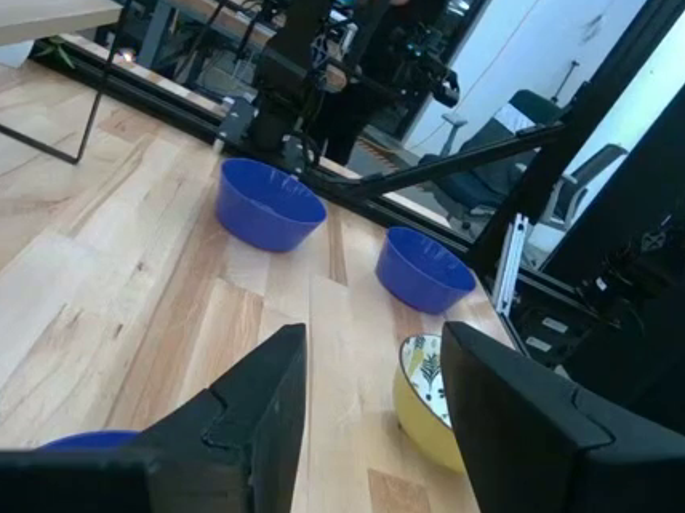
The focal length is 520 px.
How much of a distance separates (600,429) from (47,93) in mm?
653

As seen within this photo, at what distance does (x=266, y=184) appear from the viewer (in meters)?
0.585

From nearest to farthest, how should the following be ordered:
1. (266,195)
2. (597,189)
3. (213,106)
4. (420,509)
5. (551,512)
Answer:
(551,512)
(420,509)
(266,195)
(213,106)
(597,189)

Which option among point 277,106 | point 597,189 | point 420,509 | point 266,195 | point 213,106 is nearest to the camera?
point 420,509

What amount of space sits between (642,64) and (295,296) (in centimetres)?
54.0

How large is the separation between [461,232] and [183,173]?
45.5 centimetres

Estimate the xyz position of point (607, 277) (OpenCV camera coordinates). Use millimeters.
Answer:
(433, 34, 854)

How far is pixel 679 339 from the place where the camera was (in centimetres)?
228.3

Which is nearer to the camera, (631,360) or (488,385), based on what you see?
(488,385)

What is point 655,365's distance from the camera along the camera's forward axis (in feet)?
7.695

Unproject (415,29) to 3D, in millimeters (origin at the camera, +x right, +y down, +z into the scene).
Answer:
(277, -873, 1995)

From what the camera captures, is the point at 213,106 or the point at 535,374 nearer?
the point at 535,374

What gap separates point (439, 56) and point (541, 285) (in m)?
1.419

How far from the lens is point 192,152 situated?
0.635 meters

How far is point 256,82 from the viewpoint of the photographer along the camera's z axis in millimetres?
641

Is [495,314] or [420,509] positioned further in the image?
[495,314]

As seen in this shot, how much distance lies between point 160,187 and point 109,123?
134mm

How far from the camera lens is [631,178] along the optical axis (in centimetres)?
271.4

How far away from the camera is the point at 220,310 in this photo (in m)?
0.404

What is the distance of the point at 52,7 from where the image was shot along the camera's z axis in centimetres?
32.4

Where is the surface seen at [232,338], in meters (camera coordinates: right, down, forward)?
(-0.082, 0.061, 0.383)

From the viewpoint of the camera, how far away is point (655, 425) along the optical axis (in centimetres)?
6.6

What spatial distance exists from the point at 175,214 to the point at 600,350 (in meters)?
2.657
